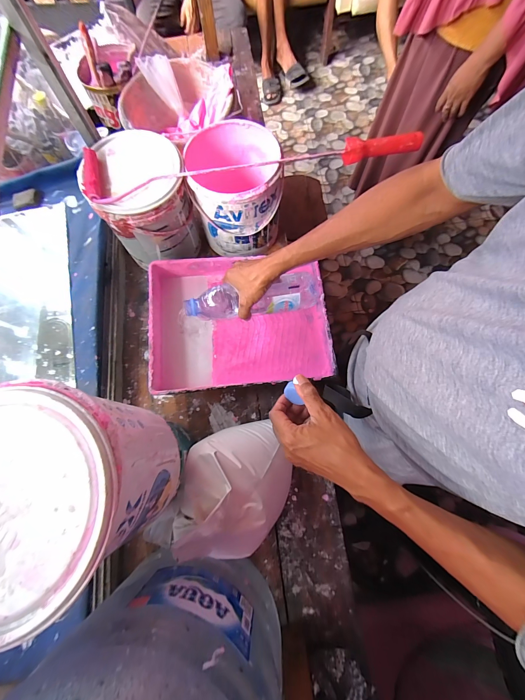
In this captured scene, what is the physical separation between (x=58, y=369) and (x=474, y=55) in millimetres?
1219

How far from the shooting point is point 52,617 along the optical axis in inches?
7.73

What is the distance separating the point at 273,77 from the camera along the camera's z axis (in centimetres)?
185.3

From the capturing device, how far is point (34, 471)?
0.221 meters

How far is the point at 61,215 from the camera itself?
71.2 cm

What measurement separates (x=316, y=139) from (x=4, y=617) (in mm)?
2235

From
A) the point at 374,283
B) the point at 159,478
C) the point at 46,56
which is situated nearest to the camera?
the point at 159,478

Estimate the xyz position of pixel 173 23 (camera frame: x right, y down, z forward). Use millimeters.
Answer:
(-493, -1821, 1603)

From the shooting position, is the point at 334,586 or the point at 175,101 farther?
the point at 175,101

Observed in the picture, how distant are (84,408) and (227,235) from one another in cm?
46.5

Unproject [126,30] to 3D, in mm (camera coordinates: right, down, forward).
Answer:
(-302, -708, 636)

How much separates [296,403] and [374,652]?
118.3 centimetres

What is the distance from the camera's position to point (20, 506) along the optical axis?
0.703 feet

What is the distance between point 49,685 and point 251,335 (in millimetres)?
505

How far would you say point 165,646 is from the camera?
0.237 metres

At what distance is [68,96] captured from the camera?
547 millimetres

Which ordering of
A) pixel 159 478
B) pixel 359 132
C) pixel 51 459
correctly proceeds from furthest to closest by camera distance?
pixel 359 132 → pixel 159 478 → pixel 51 459

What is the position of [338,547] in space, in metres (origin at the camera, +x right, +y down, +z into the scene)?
(0.138, 0.356, 0.516)

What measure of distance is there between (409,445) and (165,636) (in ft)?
1.021

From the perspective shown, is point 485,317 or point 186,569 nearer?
point 485,317

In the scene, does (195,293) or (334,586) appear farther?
(195,293)

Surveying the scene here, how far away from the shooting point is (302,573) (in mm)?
506

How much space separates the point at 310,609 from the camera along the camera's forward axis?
1.608ft
